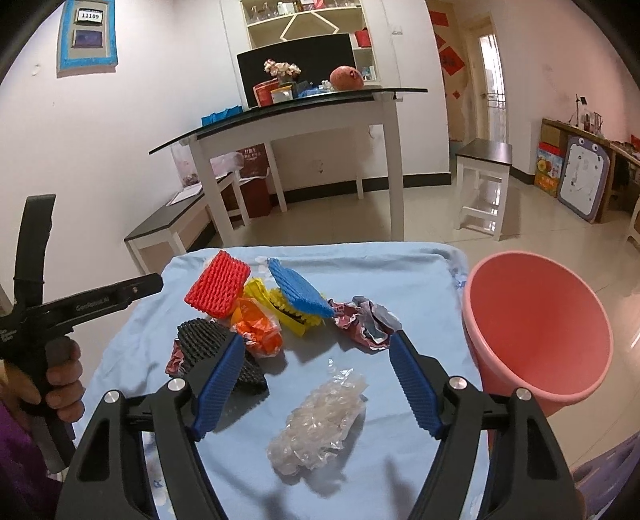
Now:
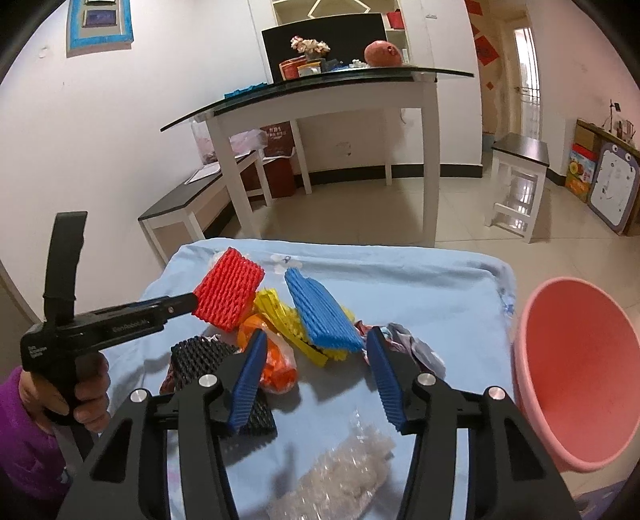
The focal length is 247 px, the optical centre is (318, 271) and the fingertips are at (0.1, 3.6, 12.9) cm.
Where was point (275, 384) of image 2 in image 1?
[264, 348]
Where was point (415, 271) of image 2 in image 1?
[376, 260]
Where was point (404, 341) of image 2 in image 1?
[365, 306]
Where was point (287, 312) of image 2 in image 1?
[271, 293]
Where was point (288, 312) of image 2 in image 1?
[272, 292]
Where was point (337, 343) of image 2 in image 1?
[312, 309]
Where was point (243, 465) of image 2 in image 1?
[242, 422]
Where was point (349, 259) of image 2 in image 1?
[321, 255]
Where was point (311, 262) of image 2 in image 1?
[289, 261]
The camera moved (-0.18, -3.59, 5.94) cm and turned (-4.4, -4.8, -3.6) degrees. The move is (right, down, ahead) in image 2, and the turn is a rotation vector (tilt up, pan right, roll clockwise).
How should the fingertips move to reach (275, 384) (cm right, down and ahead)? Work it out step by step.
In image 1: (264, 348)
Lens distortion: too large to triangulate
Depth ≈ 18.1 cm
Right of the camera ≈ -3.5 cm
Down from the camera ≈ 9.1 cm
From the fingertips = (right, down, depth) − fingertips = (-3.5, 9.1, 18.1) − (0.1, 3.6, 12.9) = (-3.6, 5.5, 5.2) cm
Would the fingertips close on that exact spot? no
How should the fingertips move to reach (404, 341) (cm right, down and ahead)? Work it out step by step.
In image 1: (365, 306)
Lens distortion: too large to triangulate
Depth ≈ 18.3 cm
Right of the camera ≈ 6.9 cm
Down from the camera ≈ 5.6 cm
From the fingertips = (right, down, depth) − fingertips = (6.9, 5.6, 18.3) − (0.1, 3.6, 12.9) = (6.8, 2.0, 5.4) cm
Would the fingertips close on that exact spot? no
